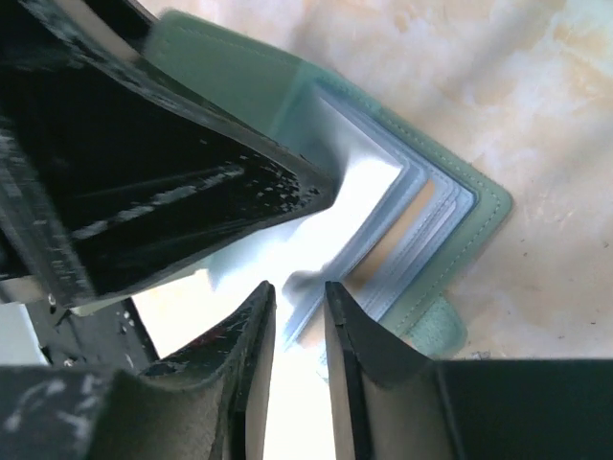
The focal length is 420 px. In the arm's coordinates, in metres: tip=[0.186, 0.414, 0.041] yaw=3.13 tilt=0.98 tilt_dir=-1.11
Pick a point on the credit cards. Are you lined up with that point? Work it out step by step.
Credit cards: pixel (389, 244)
Spot straight below the gripper: (336, 281)
Gap right in the image: about 0.023 m
Gap up in the image: about 0.015 m
Image right, in the arm's axes = (cos(yaw), sin(yaw)) = (cos(3.13), sin(3.13)) = (-1.000, 0.012)
Image up, in the arm's axes = (-sin(yaw), cos(yaw)) = (-0.012, -1.000)
Move = gap right * image right + gap up * image up = 0.023 * (-1.000, 0.012) + 0.015 * (-0.012, -1.000) = (-0.023, -0.015) m
New position = tip + move = (0.186, 0.414) + (-0.023, -0.015) = (0.163, 0.399) m
Length of the move = sqrt((-0.023)^2 + (-0.015)^2) = 0.027 m
Lined up (within 0.02 m)? 0.027 >= 0.02, so no
